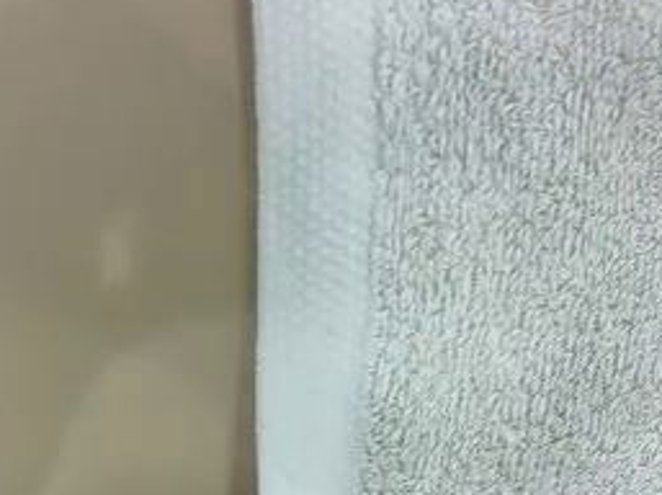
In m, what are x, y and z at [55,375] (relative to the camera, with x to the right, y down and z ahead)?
(-0.044, 0.020, 0.143)

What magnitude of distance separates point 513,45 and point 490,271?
3.6 centimetres

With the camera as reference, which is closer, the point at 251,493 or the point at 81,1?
the point at 81,1

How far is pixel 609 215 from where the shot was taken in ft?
0.48

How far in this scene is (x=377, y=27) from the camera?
13.4 cm

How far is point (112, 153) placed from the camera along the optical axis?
0.440 ft

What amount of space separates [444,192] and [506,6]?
30 millimetres

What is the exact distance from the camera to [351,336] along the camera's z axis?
0.485ft

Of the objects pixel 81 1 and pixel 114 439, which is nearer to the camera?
pixel 81 1

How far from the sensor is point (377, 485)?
157 mm

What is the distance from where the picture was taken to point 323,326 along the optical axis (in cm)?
14.7

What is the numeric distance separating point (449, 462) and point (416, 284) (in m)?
0.03

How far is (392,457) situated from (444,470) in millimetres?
10

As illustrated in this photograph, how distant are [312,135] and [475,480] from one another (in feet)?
0.22

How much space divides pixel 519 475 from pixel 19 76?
107 millimetres

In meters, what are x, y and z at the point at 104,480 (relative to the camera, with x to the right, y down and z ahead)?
(-0.038, 0.039, 0.150)

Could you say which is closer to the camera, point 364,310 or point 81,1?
point 81,1

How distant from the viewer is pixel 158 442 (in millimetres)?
149

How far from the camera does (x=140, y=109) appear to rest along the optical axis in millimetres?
133

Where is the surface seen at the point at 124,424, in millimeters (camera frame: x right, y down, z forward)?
(-33, 29, 147)

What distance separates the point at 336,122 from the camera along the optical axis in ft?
0.45
